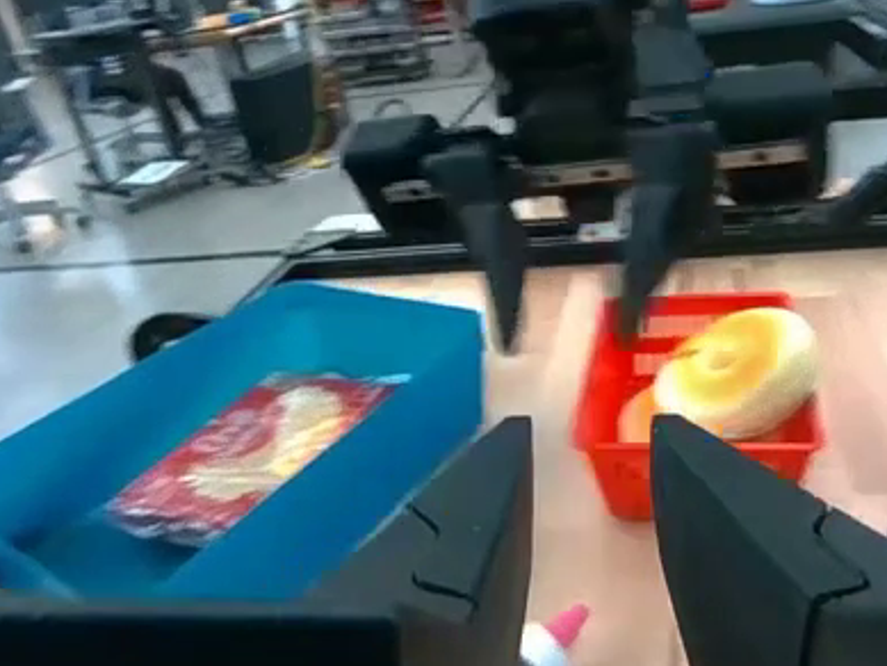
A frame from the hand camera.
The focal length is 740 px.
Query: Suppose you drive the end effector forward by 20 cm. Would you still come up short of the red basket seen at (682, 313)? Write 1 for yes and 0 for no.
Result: 1
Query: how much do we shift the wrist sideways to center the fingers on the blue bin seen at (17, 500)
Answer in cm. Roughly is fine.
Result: 29 cm to the left, roughly.
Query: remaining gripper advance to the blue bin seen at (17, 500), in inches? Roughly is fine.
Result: Approx. 10 in.
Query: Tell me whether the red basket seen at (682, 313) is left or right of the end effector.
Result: Easy: right.
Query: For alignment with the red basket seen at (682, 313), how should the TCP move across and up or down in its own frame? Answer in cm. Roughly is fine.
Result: Move 8 cm to the right and 10 cm down.
